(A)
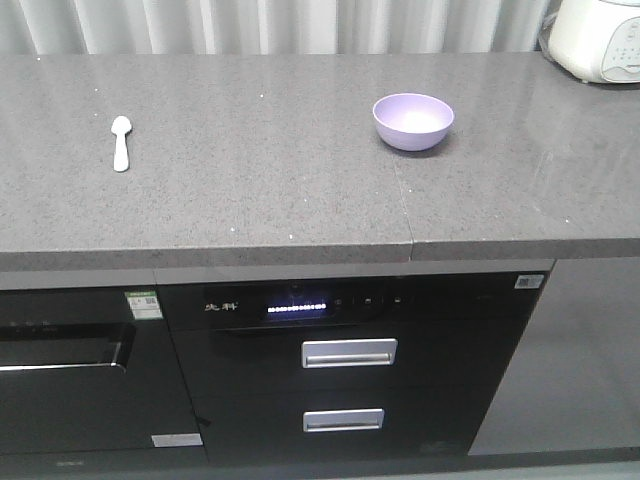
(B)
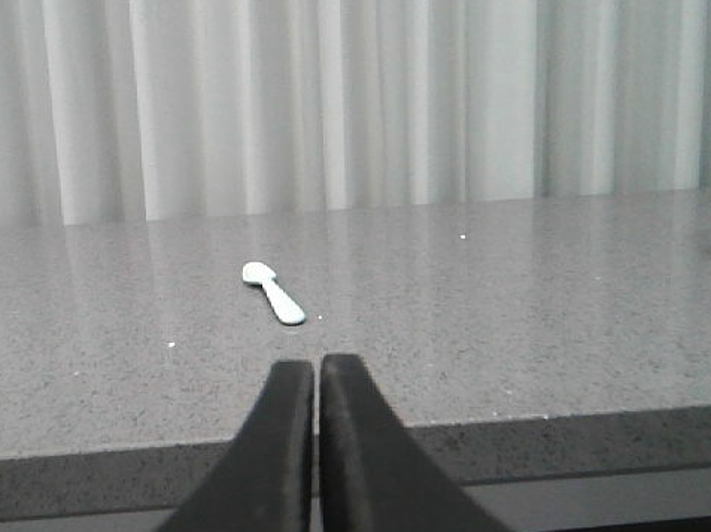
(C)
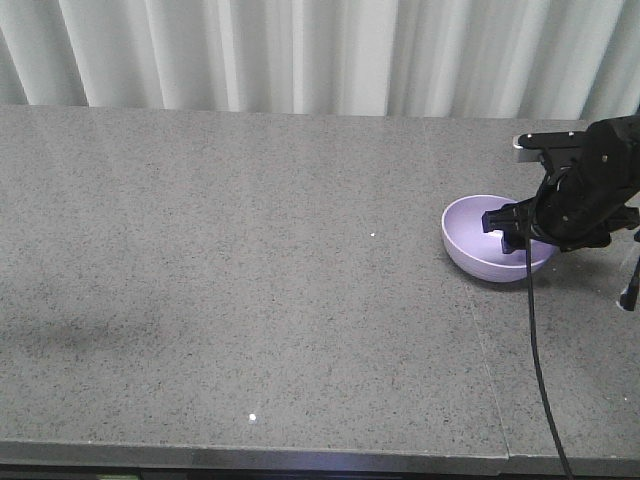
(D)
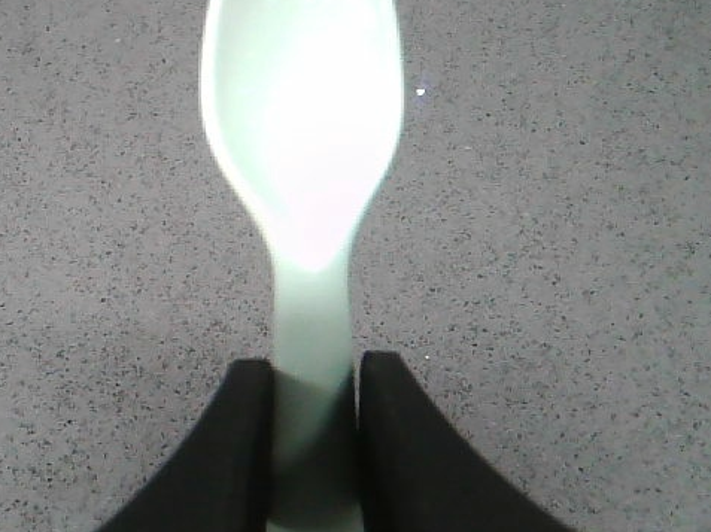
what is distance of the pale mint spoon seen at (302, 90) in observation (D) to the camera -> 12.1 cm
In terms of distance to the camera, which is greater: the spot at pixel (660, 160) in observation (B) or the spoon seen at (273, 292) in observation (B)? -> the spot at pixel (660, 160) in observation (B)
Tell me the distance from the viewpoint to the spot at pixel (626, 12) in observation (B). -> 105.7 cm
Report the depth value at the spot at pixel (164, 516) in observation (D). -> 7.5 cm
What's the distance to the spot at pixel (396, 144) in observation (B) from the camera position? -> 108.2 cm
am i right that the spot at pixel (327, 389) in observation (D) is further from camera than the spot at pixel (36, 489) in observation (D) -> nope
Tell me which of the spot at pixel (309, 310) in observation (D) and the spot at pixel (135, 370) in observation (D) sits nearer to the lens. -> the spot at pixel (309, 310) in observation (D)
